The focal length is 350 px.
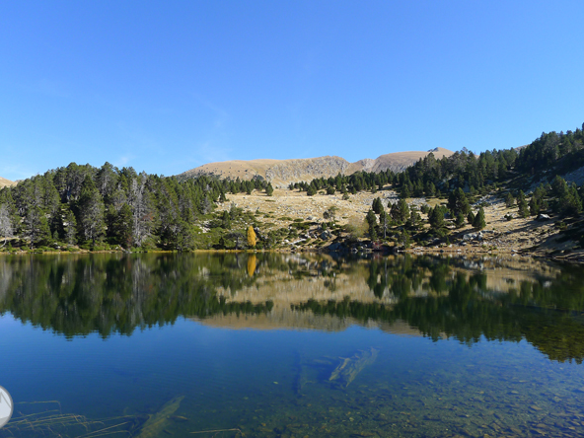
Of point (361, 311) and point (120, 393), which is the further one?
point (361, 311)

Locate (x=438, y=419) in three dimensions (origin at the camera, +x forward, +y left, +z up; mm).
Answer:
(11403, -4651, -6409)

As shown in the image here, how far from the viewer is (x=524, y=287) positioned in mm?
39058

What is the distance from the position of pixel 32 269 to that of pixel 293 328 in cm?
4923

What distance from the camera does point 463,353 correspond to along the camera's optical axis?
18.3 meters

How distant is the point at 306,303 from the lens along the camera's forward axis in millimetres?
32500

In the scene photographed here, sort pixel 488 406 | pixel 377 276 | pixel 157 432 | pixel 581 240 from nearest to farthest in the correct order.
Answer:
pixel 157 432 < pixel 488 406 < pixel 377 276 < pixel 581 240

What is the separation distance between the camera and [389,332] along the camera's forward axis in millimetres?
22371

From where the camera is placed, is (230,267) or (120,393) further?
(230,267)

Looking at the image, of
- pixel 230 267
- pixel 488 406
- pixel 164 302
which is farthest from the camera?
pixel 230 267

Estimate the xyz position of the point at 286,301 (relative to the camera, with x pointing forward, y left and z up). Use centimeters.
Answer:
(3342, 54, -782)

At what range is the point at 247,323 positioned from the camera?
25053mm

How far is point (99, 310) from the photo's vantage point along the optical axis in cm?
2742

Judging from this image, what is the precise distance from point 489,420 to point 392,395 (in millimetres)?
3149

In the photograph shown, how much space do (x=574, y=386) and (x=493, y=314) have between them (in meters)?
13.7

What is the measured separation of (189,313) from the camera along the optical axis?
90.4 feet

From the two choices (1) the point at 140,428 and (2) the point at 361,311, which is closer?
(1) the point at 140,428

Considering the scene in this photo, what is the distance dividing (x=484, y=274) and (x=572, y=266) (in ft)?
76.7

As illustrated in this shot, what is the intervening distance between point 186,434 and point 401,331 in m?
15.9

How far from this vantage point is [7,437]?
10029 millimetres

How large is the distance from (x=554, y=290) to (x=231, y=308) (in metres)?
32.6

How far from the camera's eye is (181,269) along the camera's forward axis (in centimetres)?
5846

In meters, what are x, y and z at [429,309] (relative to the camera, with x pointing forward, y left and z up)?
(29.13, -11.16, -7.39)
